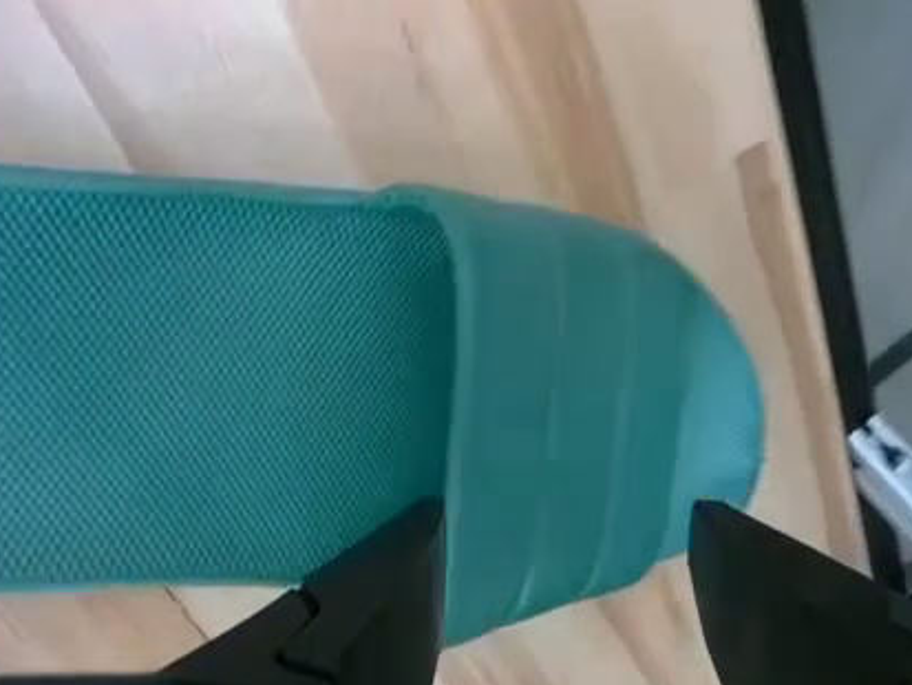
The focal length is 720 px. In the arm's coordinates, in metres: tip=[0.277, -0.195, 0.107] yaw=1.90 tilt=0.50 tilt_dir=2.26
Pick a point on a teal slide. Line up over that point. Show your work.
Teal slide: pixel (142, 376)
Where the gripper would land: (471, 471)
Offset right in the image ≈ -0.058 m
Offset up in the image ≈ 0.020 m
Image right, in the arm's axes = (cos(yaw), sin(yaw)) = (cos(1.90), sin(1.90)) = (-0.323, 0.946)
Image up, in the arm's axes = (-sin(yaw), cos(yaw)) = (-0.946, -0.323)
Move = offset right × image right + offset up × image up = -0.058 × (-0.323, 0.946) + 0.020 × (-0.946, -0.323) = (0.000, -0.061) m
Goal = tip + move = (0.277, -0.195) + (0.000, -0.061) = (0.277, -0.256) m
Length of the move = √(0.000² + (-0.061)²) = 0.061 m
Already lined up (within 0.02 m)? 0.061 ≥ 0.02, so no
